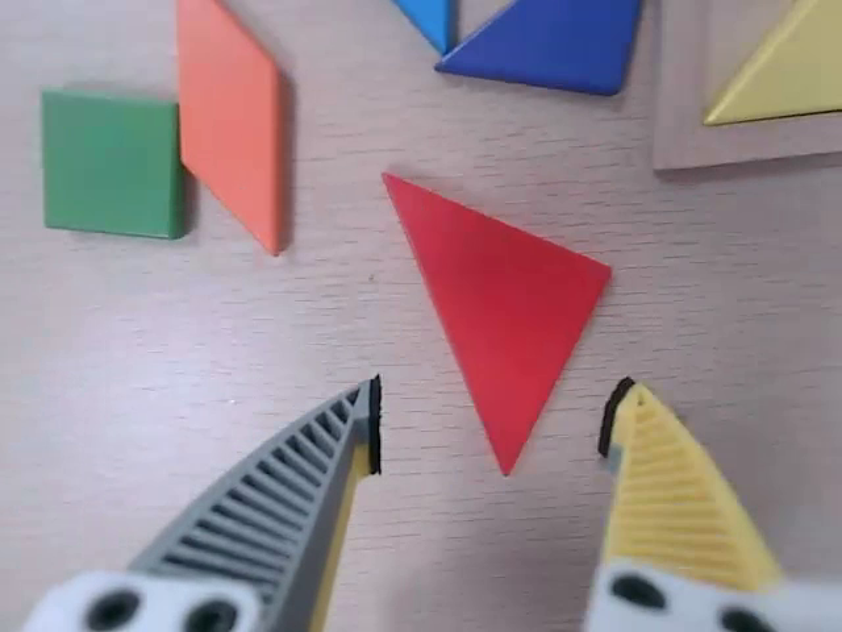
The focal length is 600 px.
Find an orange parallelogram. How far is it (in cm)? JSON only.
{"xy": [230, 119], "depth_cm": 15.6}
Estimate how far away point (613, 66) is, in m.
0.149
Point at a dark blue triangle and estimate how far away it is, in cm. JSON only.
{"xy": [554, 40], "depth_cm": 14.8}
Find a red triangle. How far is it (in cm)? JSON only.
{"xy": [508, 295], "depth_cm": 16.8}
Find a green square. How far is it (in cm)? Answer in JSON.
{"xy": [112, 162], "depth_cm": 15.7}
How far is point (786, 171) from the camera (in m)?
0.164
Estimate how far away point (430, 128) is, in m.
0.161
